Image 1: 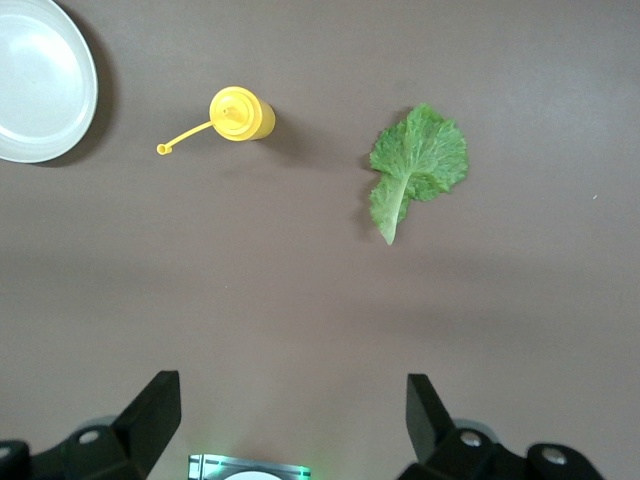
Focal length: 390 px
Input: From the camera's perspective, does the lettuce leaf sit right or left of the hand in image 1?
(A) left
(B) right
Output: B
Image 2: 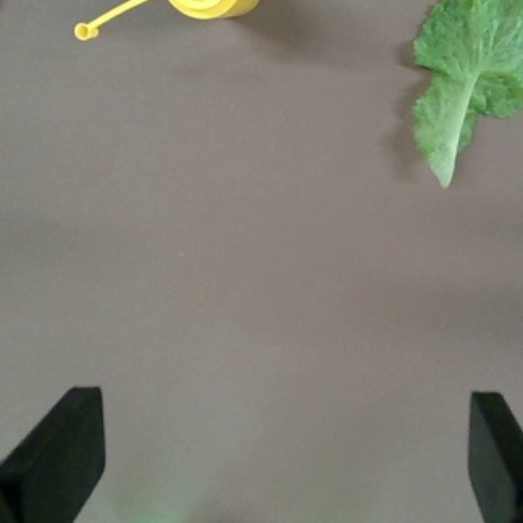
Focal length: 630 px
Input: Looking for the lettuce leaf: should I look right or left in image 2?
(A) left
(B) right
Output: B
